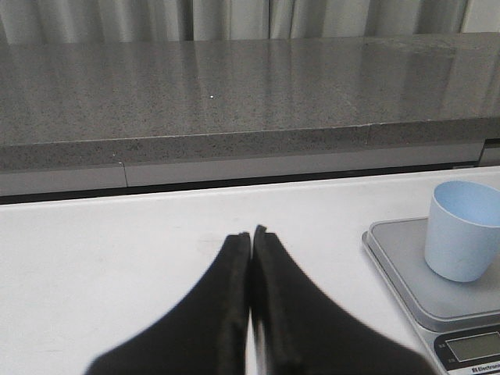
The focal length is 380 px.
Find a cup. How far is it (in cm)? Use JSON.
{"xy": [462, 241], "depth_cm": 35.6}
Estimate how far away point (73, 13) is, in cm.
101.6
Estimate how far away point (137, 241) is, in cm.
49.5
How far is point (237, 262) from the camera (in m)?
0.101
